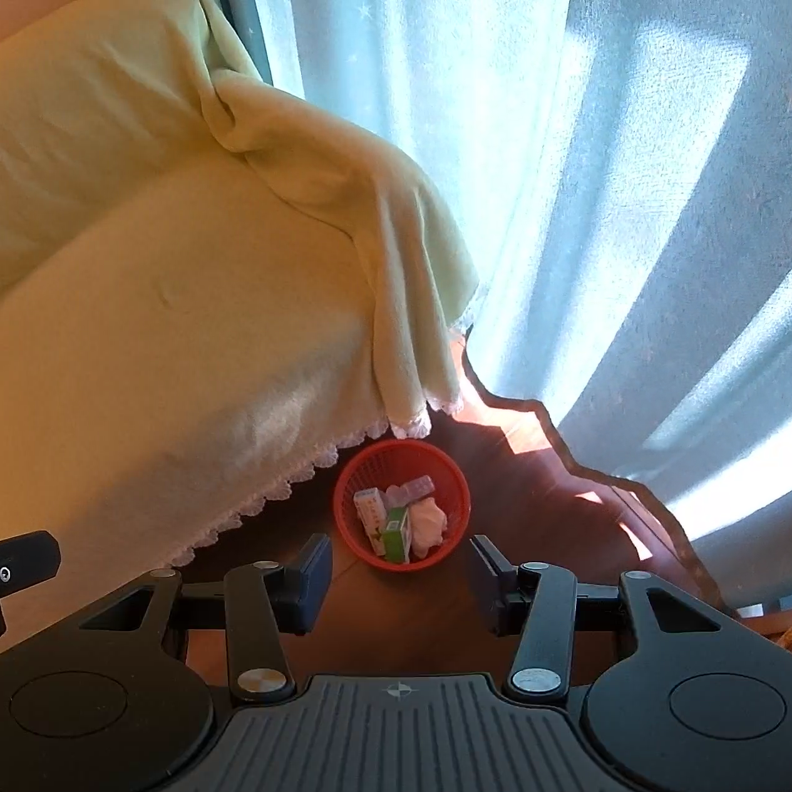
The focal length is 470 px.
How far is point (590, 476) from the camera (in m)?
0.800
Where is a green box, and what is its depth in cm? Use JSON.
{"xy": [397, 533], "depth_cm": 69.2}
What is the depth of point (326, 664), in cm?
70.9
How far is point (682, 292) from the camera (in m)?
0.455
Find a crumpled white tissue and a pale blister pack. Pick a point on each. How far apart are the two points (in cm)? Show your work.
Crumpled white tissue: at (428, 520), depth ≈ 69.4 cm
Pale blister pack: at (416, 488), depth ≈ 71.6 cm
Difference in the image plane ≈ 5.0 cm
Depth difference = 71.6 - 69.4 = 2.2 cm
Distance = √(difference in the image plane² + depth difference²) = √(5.0² + 2.2²) = 5.5 cm
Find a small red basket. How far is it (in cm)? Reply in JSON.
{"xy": [450, 495], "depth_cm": 71.5}
